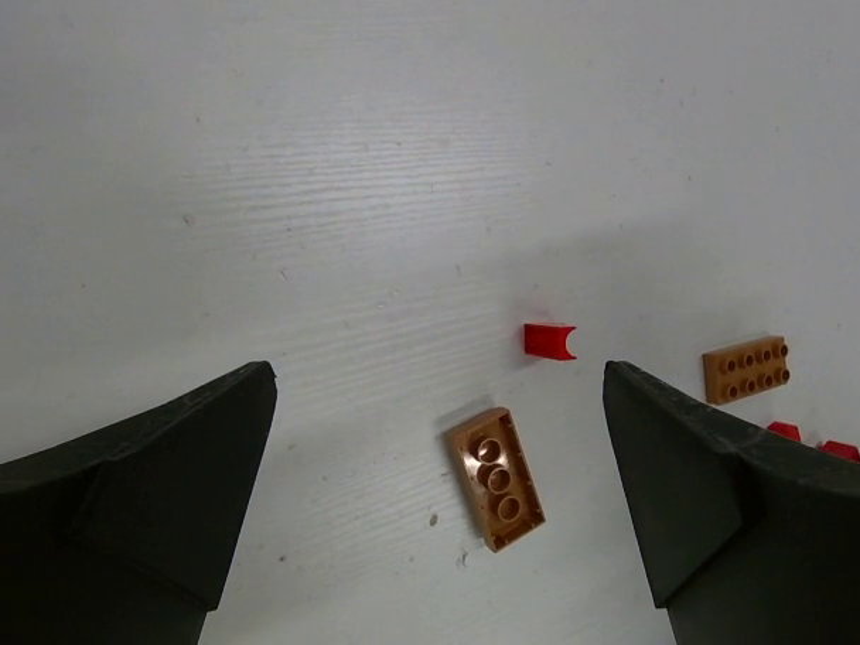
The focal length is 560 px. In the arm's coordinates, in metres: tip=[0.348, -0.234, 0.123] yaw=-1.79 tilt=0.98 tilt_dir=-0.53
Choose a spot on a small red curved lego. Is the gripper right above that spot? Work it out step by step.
Small red curved lego: pixel (545, 340)
Going straight down, the gripper lands at: (345, 356)
Error right in the picture ≈ 0.093 m
Error up in the picture ≈ 0.005 m
Picture right, in the arm's axes = (cos(yaw), sin(yaw)) = (cos(-1.79), sin(-1.79)) = (-0.217, -0.976)
Picture up, in the arm's axes = (-sin(yaw), cos(yaw)) = (0.976, -0.217)
Move = error right · picture right + error up · picture up = 0.093 · (-0.217, -0.976) + 0.005 · (0.976, -0.217) = (-0.015, -0.092) m
Goal = tip + move = (0.348, -0.234) + (-0.015, -0.092) = (0.333, -0.326) m
Length of the move = √((-0.015)² + (-0.092)²) = 0.093 m
Lined up (within 0.02 m)? 0.093 ≥ 0.02, so no
